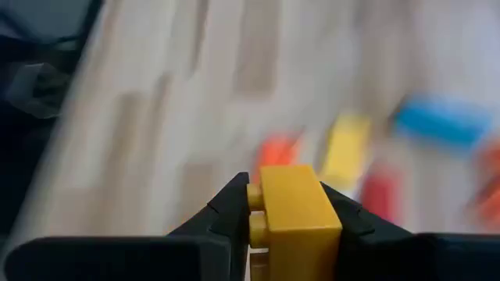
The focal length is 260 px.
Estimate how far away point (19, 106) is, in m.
0.261
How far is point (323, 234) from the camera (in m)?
0.066
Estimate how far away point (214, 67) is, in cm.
29.1
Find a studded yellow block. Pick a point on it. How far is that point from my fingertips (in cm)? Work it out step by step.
Where the fingertips would meet: pixel (277, 185), depth ≈ 10.9 cm
Studded yellow block: pixel (302, 230), depth ≈ 6.6 cm
Ahead = object depth − fingertip depth = 6.6 − 10.9 = -4.3 cm
Right of the fingertips ≈ 0.2 cm
Down from the fingertips ≈ 0.4 cm
Straight-line distance = √(ahead² + right² + down²) = √((-4.3)² + 0.2² + 0.4²) = 4.3 cm
